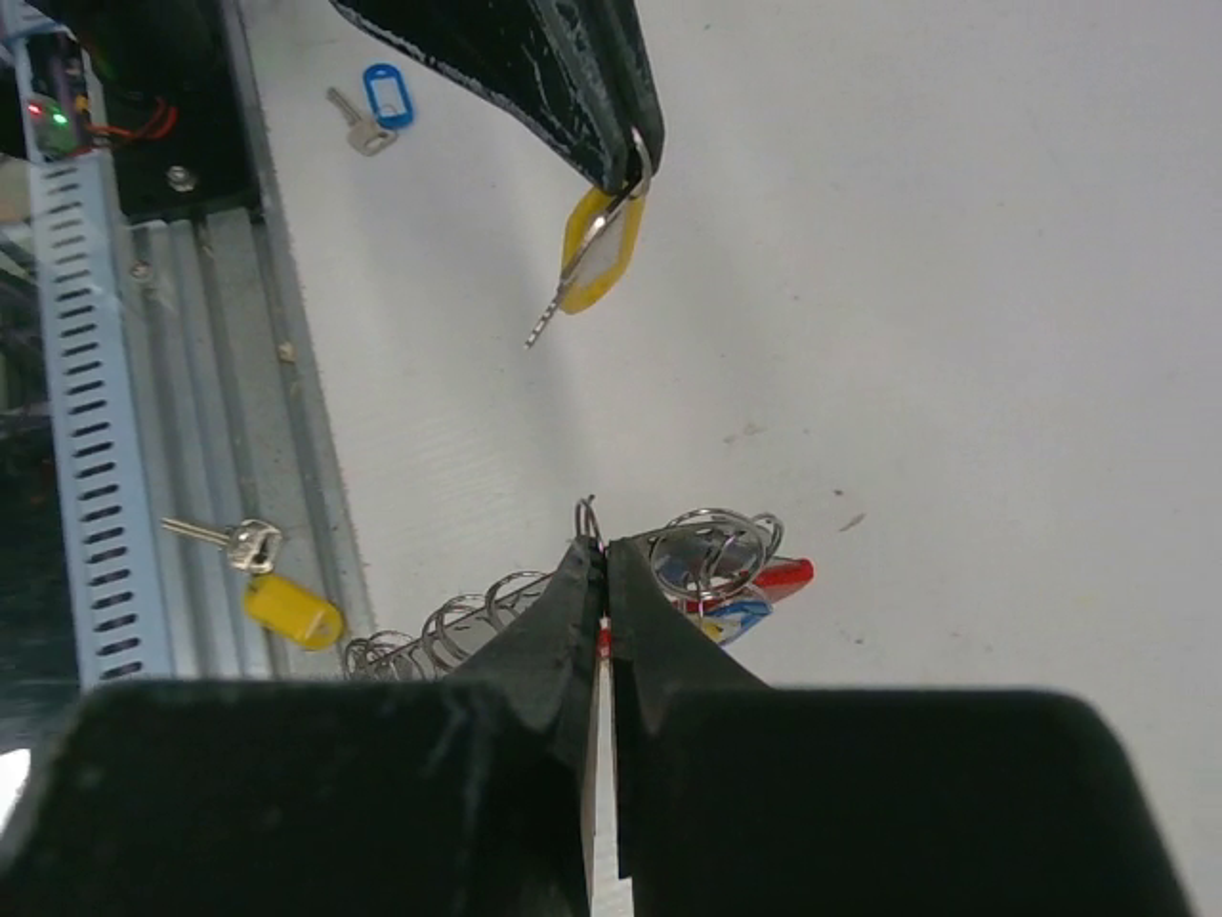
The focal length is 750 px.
Does the yellow tag at <281, 606> have a width larger than 0.89 cm? Answer: yep
Give me the longest visible dimension of the yellow tag at <281, 606>. I need it in cm. Number only. Answer: 4.7
The small silver key at <371, 138> and the yellow tag at <281, 606>: which one is nearer to the camera? Answer: yellow tag
